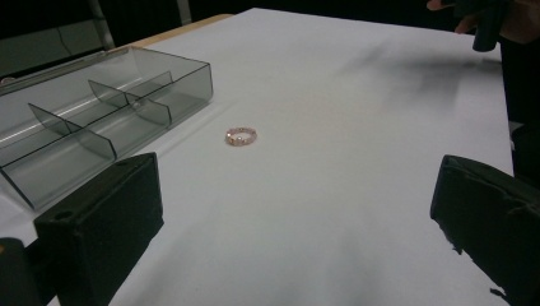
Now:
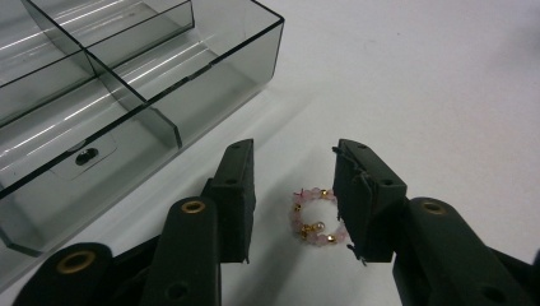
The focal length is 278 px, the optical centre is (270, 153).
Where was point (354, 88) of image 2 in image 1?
[258, 95]
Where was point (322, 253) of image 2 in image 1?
[241, 148]
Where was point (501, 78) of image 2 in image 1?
[339, 79]
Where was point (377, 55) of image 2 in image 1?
[271, 82]
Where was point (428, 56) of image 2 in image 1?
[300, 78]
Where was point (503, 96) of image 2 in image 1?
[340, 86]
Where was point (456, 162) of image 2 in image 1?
[311, 112]
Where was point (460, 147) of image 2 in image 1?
[313, 107]
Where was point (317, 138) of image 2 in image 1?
[239, 115]
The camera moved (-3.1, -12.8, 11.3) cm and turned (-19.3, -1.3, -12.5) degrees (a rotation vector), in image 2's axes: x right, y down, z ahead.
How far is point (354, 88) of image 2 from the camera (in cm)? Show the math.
In image 1: (258, 95)
Lens distortion: small
With the camera's turn undone = (258, 95) rotated by (19.3, 1.3, 12.5) degrees = (289, -15)
Shift in y = -15 − 88 = -103 px
Pixels from centre = -15 − 153 = -168 px
Depth = (focal length × move down − pixels from centre × move ahead) ÷ shift = (278 × (-12.8) − (-168) × 11.3) ÷ (-103) = (-3558.4 − (-1898.4)) ÷ (-103) = -1660 ÷ (-103) = 16.1 cm
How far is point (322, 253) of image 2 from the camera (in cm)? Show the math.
In image 1: (241, 148)
Lens distortion: small
With the camera's turn undone = (241, 148) rotated by (19.3, 1.3, 12.5) degrees = (258, 45)
Shift in y = 45 − 253 = -208 px
Pixels from centre = 45 − 153 = -108 px
Depth = (focal length × move down − pixels from centre × move ahead) ÷ shift = (278 × (-12.8) − (-108) × 11.3) ÷ (-208) = (-3558.4 − (-1220.4)) ÷ (-208) = -2338 ÷ (-208) = 11.2 cm
